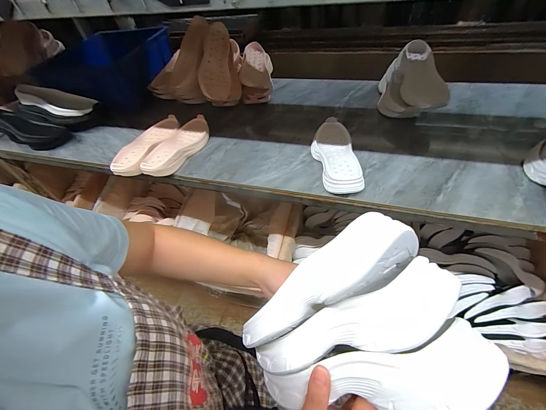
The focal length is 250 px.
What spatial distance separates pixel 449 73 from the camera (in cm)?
136.2

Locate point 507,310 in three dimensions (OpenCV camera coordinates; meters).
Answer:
(0.754, 0.339, 0.805)

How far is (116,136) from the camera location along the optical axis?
87.8cm

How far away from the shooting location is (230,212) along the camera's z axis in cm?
132.2

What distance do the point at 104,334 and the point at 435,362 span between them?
254 millimetres

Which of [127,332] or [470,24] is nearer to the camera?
[127,332]

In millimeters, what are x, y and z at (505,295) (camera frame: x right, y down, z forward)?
(789, 308, 850)

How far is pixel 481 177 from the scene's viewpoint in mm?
573

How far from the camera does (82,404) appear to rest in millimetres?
168

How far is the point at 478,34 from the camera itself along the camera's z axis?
1.562 meters

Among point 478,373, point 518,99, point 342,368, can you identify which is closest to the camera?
point 478,373

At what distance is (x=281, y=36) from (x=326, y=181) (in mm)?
1928

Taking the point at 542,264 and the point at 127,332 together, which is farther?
the point at 542,264

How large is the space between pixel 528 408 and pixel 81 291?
1.626 metres

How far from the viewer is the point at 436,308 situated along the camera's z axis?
192mm

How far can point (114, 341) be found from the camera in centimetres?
20.5

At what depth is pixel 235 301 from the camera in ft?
4.521

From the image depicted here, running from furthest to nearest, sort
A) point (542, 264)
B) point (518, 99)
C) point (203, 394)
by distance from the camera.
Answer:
point (542, 264), point (518, 99), point (203, 394)

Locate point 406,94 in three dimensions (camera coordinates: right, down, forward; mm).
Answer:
(403, -335, 757)

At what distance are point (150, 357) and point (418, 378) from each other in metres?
0.215

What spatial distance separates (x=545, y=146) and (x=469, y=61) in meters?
0.991

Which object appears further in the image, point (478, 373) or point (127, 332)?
point (127, 332)

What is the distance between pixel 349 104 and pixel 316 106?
113 mm
